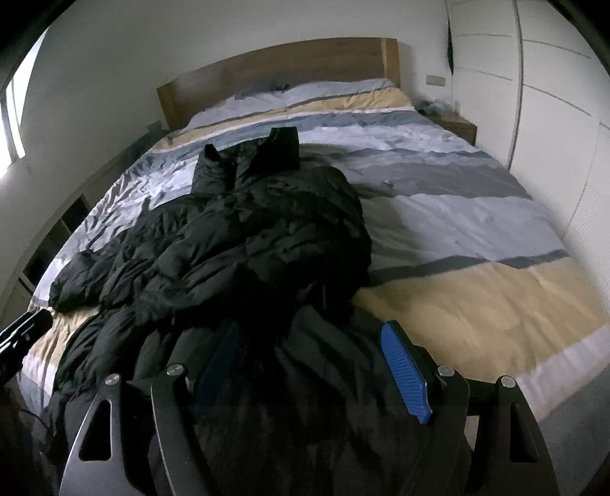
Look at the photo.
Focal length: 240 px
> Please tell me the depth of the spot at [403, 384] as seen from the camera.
Roughly 7.9 centimetres.
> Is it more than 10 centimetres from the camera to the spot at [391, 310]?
Yes
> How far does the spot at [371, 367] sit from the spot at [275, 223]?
roughly 18.8 centimetres
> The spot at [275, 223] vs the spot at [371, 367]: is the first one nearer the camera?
No
